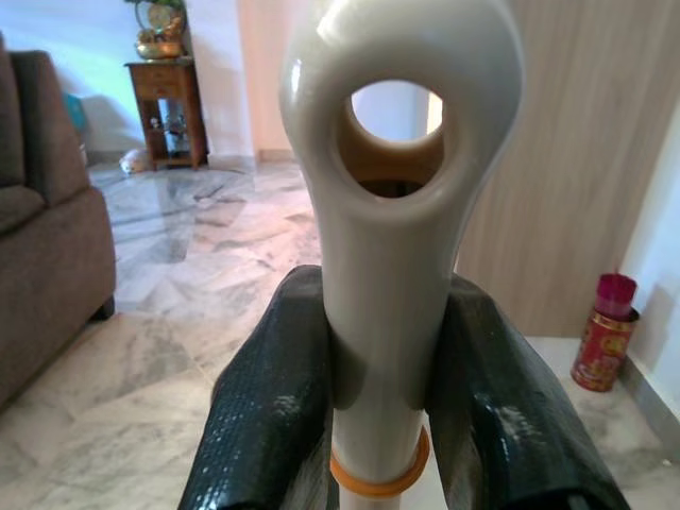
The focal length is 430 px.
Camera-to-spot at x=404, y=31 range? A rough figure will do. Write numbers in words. seventy millimetres
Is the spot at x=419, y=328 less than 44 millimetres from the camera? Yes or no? no
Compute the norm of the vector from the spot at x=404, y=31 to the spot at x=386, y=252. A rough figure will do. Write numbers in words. thirty-seven millimetres
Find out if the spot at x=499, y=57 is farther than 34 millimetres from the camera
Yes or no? yes
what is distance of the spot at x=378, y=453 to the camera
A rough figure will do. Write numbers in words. ninety-two millimetres
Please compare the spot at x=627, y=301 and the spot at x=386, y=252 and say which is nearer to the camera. the spot at x=386, y=252
